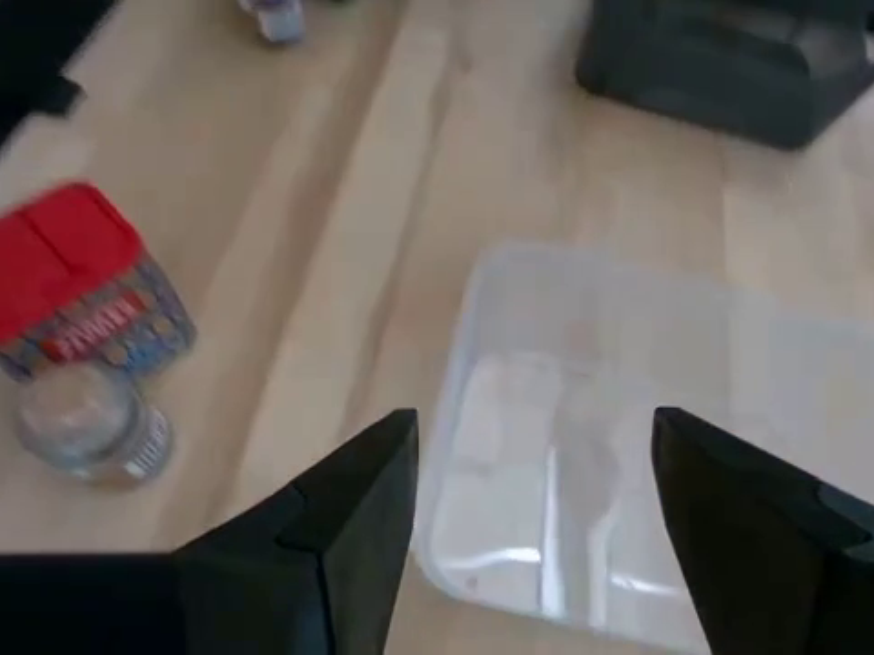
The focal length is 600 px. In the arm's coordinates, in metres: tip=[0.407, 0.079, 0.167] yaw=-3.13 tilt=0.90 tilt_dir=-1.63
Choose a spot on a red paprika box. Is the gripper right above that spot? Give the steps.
Red paprika box: pixel (46, 288)
Going straight down, the gripper lands at: (467, 574)
Error right in the image ≈ -0.157 m
Error up in the image ≈ 0.078 m
Image right, in the arm's axes = (cos(yaw), sin(yaw)) = (cos(-3.13), sin(-3.13)) = (-1.000, -0.012)
Image up, in the arm's axes = (-sin(yaw), cos(yaw)) = (0.012, -1.000)
Move = error right × image right + error up × image up = -0.157 × (-1.000, -0.012) + 0.078 × (0.012, -1.000) = (0.158, -0.076) m
Target = tip + move = (0.407, 0.079) + (0.158, -0.076) = (0.565, 0.003) m
Distance to move = √(0.158² + (-0.076)²) = 0.175 m
Lined up (within 0.02 m)? 0.175 ≥ 0.02, so no
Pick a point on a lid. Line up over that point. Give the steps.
Lid: pixel (0, 275)
Going straight down, the gripper lands at: (467, 574)
Error right in the image ≈ -0.173 m
Error up in the image ≈ 0.081 m
Image right, in the arm's axes = (cos(yaw), sin(yaw)) = (cos(-3.13), sin(-3.13)) = (-1.000, -0.012)
Image up, in the arm's axes = (-sin(yaw), cos(yaw)) = (0.012, -1.000)
Move = error right × image right + error up × image up = -0.173 × (-1.000, -0.012) + 0.081 × (0.012, -1.000) = (0.174, -0.079) m
Target = tip + move = (0.407, 0.079) + (0.174, -0.079) = (0.581, 0.000) m
Distance to move = √(0.174² + (-0.079)²) = 0.191 m
Already lined up (within 0.02 m)? 0.191 ≥ 0.02, so no
